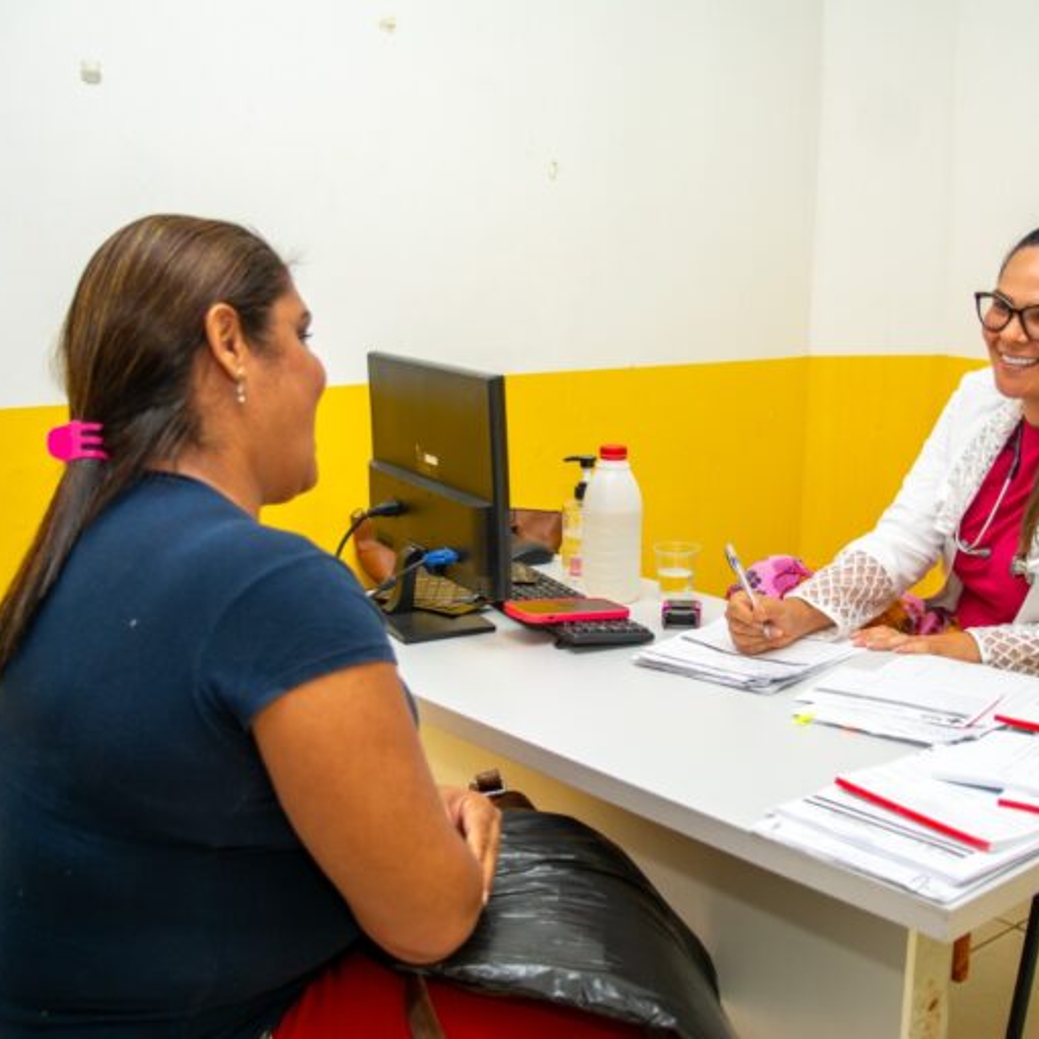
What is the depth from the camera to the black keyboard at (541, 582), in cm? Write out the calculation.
Edges: (510, 588), (580, 594)
Real span across the view ~ 12.4 cm
Span in pixels = sqrt((580 - 510)**2 + (594 - 588)**2) = 70 px
Focal length ~ 1180 px
Depth = focal length * real span / span in pixels = 1180 * 12.4 / 70 = 209.0 cm
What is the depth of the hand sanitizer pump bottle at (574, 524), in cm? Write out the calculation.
Edges: (582, 453), (565, 575)
Real span across the view ~ 23.9 cm
Span in pixels = sqrt((582 - 565)**2 + (575 - 453)**2) = 123 px
Depth = focal length * real span / span in pixels = 1180 * 23.9 / 123 = 229.3 cm
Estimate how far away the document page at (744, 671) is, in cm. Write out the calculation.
Edges: (636, 663), (856, 652)
Real span across the view ~ 32.6 cm
Span in pixels = sqrt((856 - 636)**2 + (663 - 652)**2) = 220 px
Depth = focal length * real span / span in pixels = 1180 * 32.6 / 220 = 174.9 cm
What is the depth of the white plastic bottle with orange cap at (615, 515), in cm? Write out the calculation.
Edges: (613, 444), (609, 600)
Real span across the view ~ 27.7 cm
Span in pixels = sqrt((613 - 609)**2 + (600 - 444)**2) = 156 px
Depth = focal length * real span / span in pixels = 1180 * 27.7 / 156 = 209.5 cm
